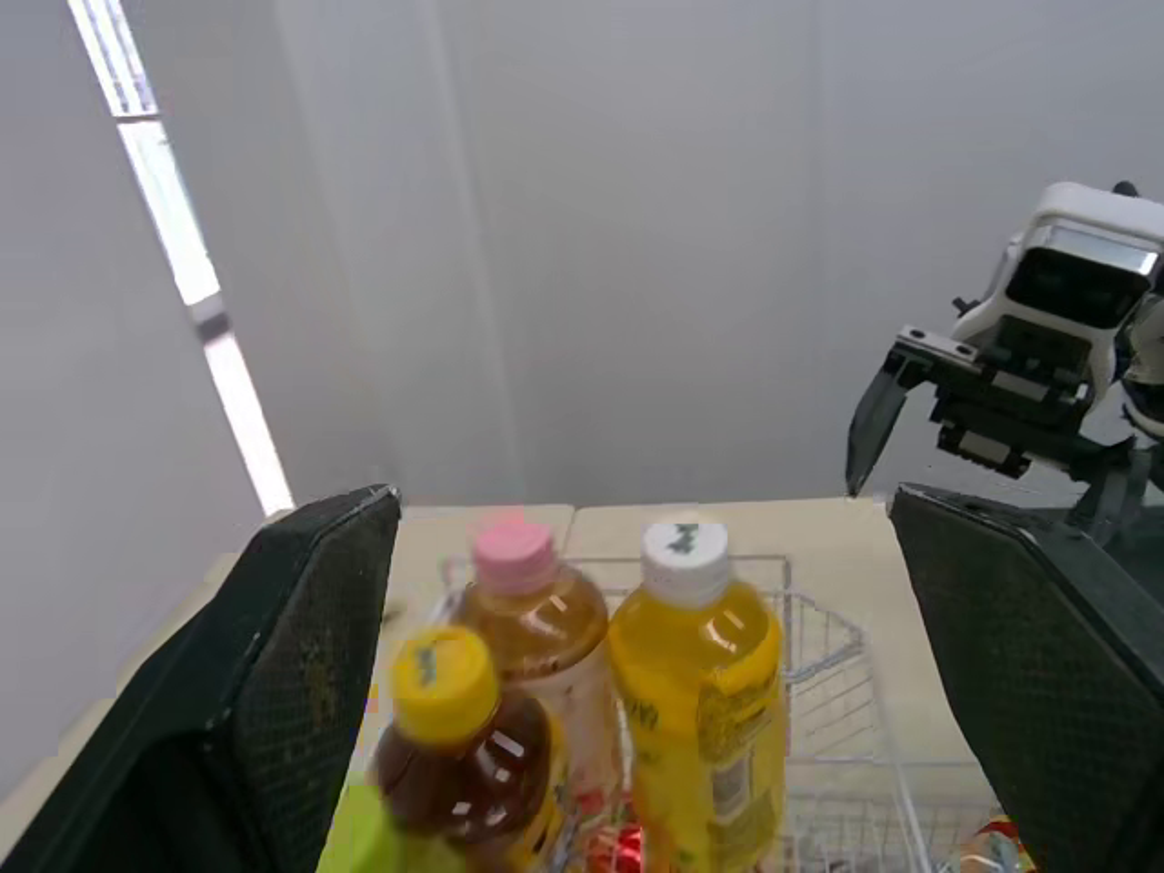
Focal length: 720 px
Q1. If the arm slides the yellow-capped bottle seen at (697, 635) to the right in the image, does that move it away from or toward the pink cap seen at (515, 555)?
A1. Away from

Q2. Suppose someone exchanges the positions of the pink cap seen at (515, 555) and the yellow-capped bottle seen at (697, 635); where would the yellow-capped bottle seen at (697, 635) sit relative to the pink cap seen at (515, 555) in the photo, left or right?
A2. Left

